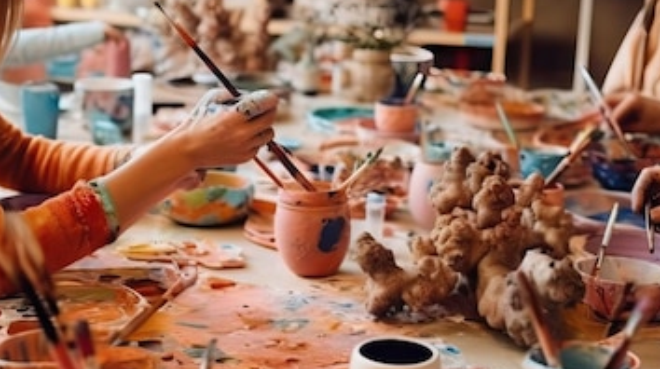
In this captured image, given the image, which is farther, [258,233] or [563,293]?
[258,233]

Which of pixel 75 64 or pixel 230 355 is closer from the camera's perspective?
pixel 230 355

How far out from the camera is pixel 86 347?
43.1 inches

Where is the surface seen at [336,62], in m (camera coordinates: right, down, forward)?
(0.01, -0.28, 3.16)

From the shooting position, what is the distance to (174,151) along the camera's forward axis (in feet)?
6.11

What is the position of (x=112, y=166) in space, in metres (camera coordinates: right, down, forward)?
(-0.34, -0.03, 2.19)

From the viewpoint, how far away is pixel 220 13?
315cm

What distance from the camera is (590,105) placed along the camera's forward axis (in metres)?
3.08

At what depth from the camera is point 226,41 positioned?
3.17 m

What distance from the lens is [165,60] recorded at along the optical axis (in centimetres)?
320

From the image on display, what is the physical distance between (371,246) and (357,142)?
3.31ft

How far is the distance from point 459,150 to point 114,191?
448 mm

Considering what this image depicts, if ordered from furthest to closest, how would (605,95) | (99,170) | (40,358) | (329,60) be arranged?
(329,60) > (605,95) > (99,170) > (40,358)

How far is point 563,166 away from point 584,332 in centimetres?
53

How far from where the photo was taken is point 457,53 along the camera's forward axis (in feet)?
15.8

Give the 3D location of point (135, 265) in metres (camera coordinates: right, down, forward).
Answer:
(-0.26, 0.11, 1.87)

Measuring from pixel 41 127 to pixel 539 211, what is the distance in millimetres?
1135

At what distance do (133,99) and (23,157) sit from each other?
1.39ft

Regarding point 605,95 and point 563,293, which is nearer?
point 563,293

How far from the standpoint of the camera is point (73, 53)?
3018mm

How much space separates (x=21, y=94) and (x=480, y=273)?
3.86 feet

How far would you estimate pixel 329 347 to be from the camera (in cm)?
160

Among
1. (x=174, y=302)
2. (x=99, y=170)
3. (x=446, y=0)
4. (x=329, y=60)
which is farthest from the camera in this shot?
(x=446, y=0)
